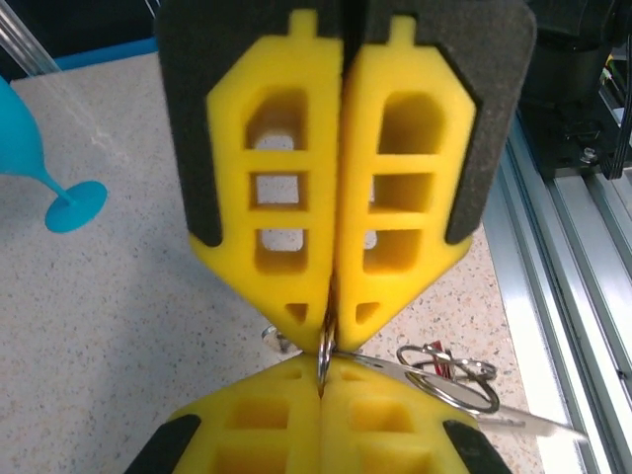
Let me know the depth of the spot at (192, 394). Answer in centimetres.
28.4
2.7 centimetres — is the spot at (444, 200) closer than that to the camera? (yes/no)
No
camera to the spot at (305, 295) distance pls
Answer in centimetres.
7.4
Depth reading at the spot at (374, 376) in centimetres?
7.8
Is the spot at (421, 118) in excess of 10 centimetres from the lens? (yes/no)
No
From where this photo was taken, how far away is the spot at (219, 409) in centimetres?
6.7
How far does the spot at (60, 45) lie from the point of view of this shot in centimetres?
69.0
